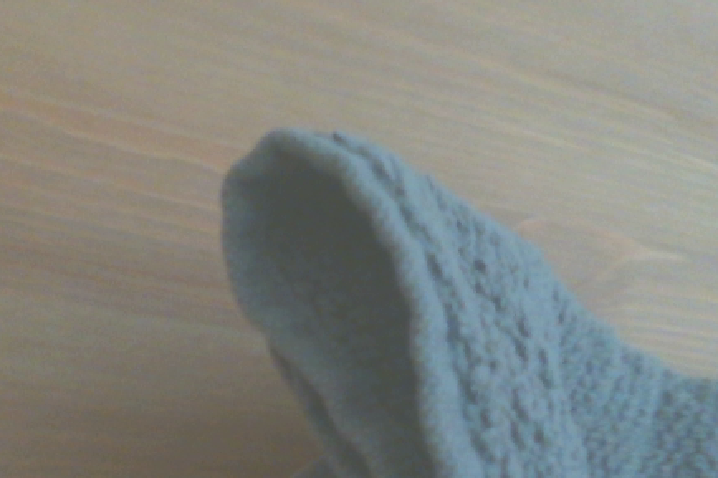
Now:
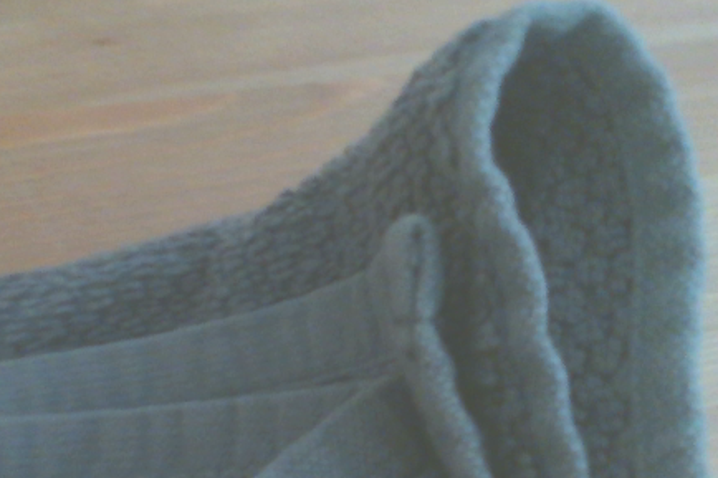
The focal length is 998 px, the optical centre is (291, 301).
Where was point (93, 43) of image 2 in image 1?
out of view
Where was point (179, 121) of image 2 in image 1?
out of view
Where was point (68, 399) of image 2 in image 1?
out of view
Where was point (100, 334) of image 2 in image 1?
out of view
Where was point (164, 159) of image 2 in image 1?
out of view
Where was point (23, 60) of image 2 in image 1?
out of view
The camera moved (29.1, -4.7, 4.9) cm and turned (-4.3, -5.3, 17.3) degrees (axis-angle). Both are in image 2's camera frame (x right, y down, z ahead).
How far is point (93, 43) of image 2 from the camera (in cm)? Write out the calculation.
Match in image 1: out of view, so can't triangulate
Estimated depth ~ 27.6 cm
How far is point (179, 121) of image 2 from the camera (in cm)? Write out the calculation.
Match in image 1: out of view, so can't triangulate
Estimated depth ~ 27.5 cm
